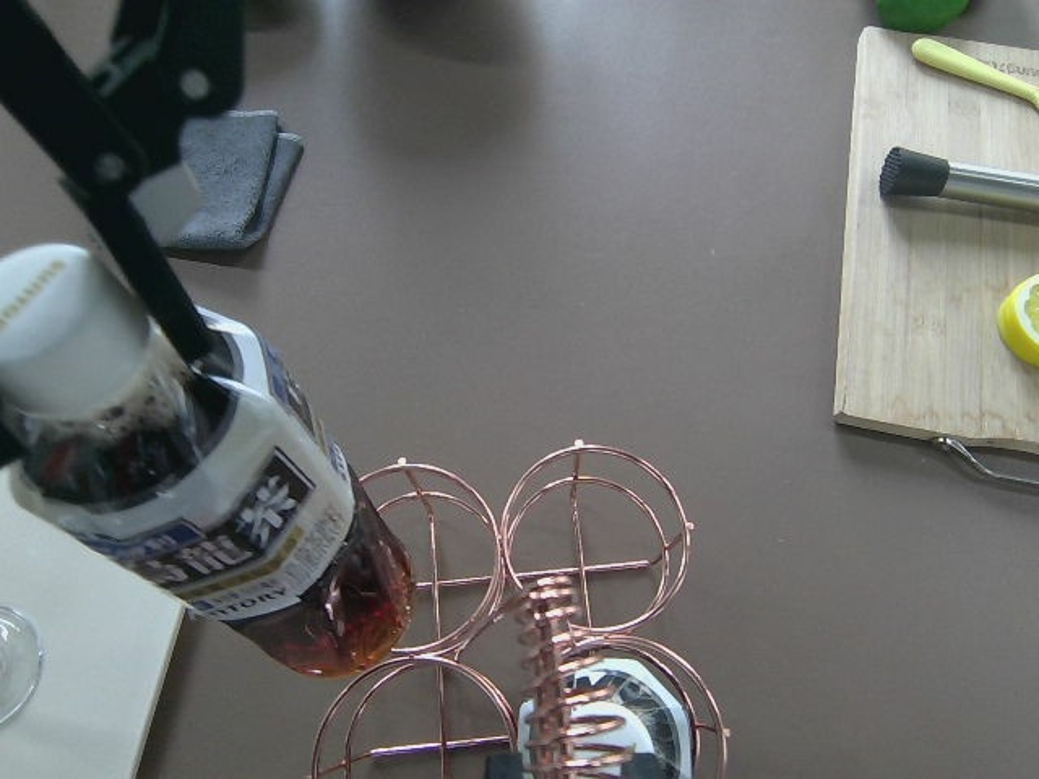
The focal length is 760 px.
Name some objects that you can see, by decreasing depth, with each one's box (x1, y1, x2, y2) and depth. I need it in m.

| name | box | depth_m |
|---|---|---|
| yellow-green spoon | [911, 39, 1039, 109] | 0.564 |
| gray folded cloth | [166, 110, 304, 250] | 0.553 |
| black and silver muddler | [880, 148, 1039, 211] | 0.503 |
| wooden cutting board | [834, 28, 1039, 453] | 0.499 |
| copper wire bottle rack | [310, 440, 729, 779] | 0.459 |
| clear glass | [0, 605, 44, 725] | 0.437 |

